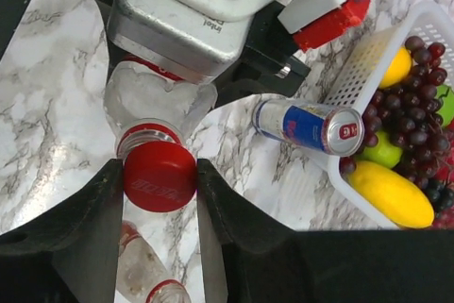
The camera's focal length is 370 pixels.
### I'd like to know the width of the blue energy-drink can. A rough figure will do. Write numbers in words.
Forty-nine millimetres.

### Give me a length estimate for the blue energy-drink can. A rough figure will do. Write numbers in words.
One hundred thirty-six millimetres.

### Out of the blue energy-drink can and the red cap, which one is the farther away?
The blue energy-drink can.

